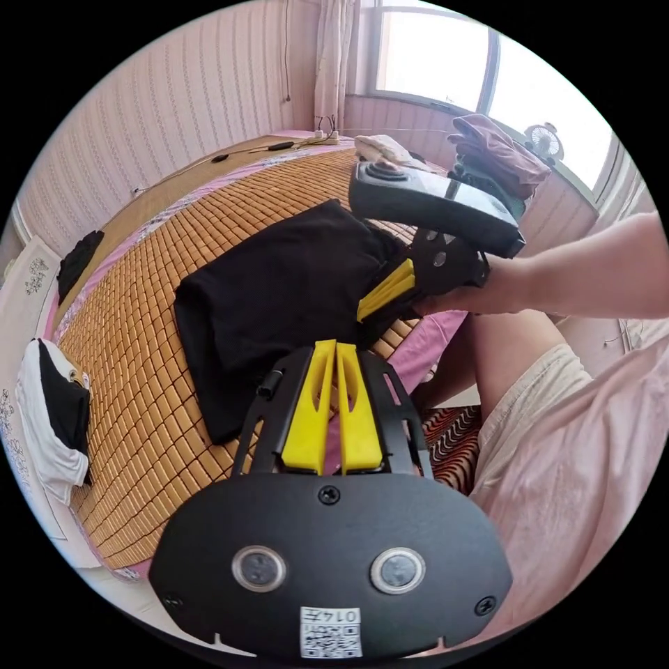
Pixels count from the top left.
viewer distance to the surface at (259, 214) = 41.6 cm
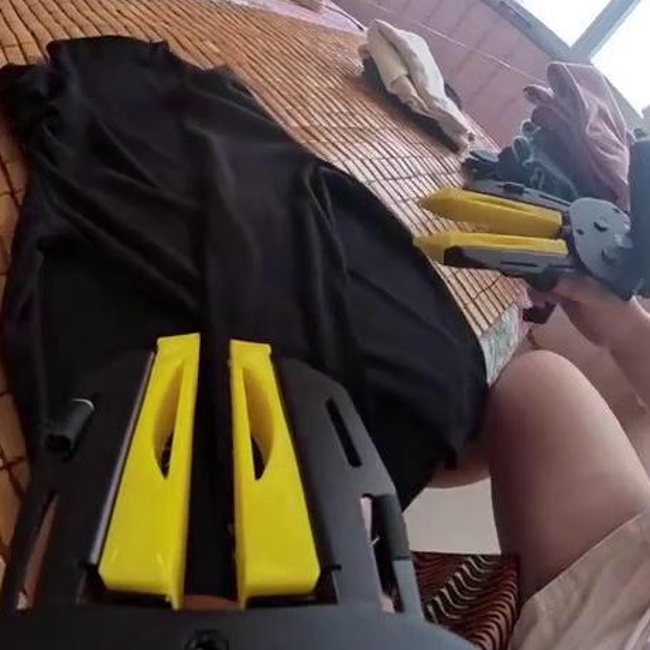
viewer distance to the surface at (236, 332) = 25.8 cm
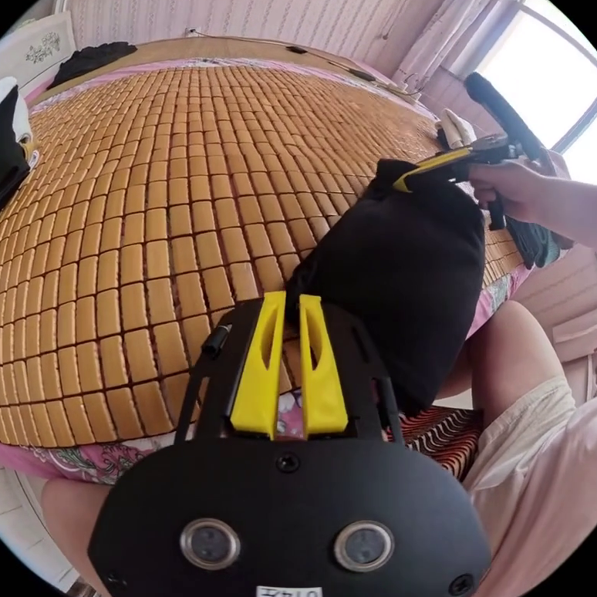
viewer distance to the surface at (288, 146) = 27.5 cm
